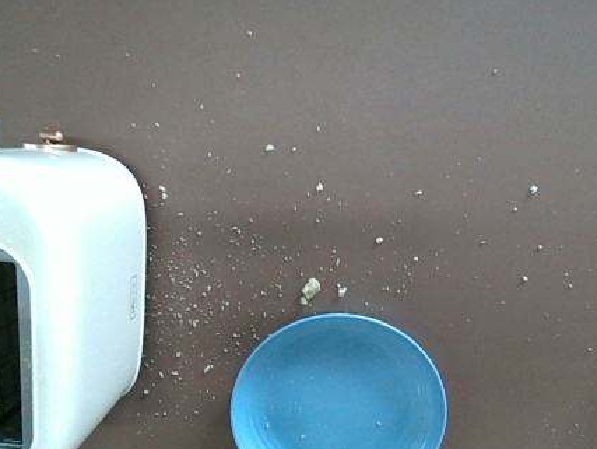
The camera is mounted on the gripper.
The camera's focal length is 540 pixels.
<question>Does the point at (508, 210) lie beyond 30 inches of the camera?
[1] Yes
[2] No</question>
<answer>[2]</answer>
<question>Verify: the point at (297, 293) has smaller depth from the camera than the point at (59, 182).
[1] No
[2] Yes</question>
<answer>[1]</answer>
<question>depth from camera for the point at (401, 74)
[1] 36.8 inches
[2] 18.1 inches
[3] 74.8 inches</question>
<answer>[2]</answer>
